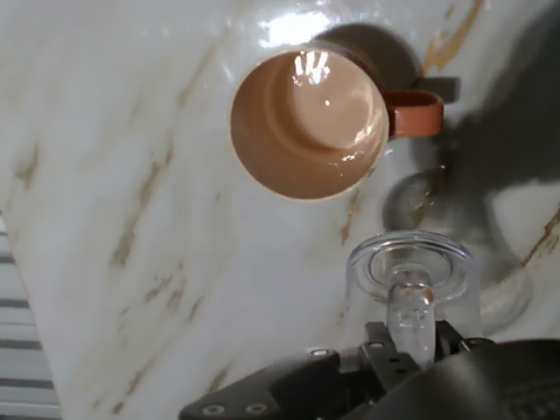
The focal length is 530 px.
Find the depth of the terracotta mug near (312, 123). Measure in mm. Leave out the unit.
361
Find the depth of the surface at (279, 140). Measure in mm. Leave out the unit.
346
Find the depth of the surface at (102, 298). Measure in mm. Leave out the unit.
462
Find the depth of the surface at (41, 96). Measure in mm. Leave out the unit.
406
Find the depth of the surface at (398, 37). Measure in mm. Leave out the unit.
339
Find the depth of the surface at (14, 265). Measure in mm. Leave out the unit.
470
